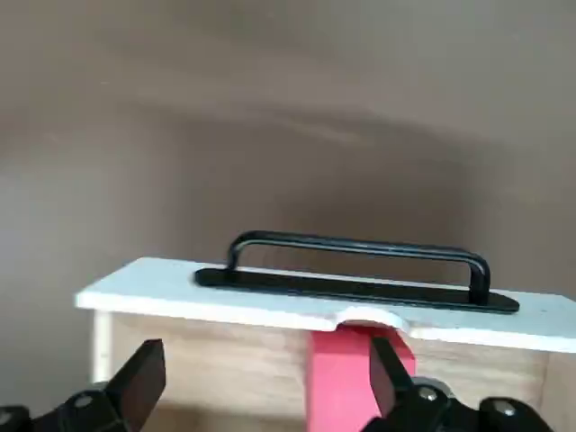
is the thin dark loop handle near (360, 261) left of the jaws no
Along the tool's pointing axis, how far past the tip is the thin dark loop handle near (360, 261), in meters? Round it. about 0.21 meters
